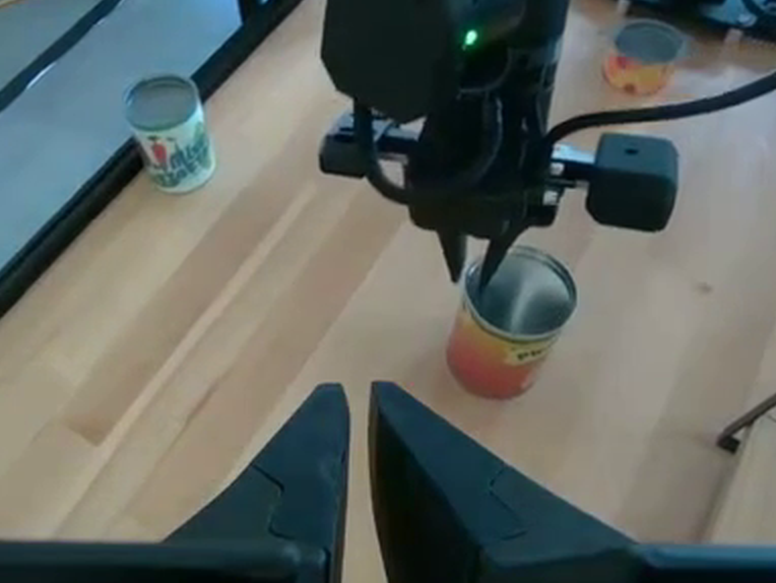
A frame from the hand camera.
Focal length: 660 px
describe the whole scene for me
A light wooden tabletop has three open cans on it, two with orange-red labels and one with a mostly white label. A second black robot arm with a green light reaches down, its fingertips at the rim of the nearest can. The dark jaws of the camera's own gripper show at the bottom.

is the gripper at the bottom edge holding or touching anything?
No, the jaws at the bottom edge aren't holding or touching anything.

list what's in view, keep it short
three cans, black robot arm, gripper jaws, black cable, wooden tabletop

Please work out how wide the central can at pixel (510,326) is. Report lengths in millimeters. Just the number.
61

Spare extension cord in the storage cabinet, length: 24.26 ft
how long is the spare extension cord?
24.26 ft

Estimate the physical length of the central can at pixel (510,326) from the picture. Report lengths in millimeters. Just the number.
109

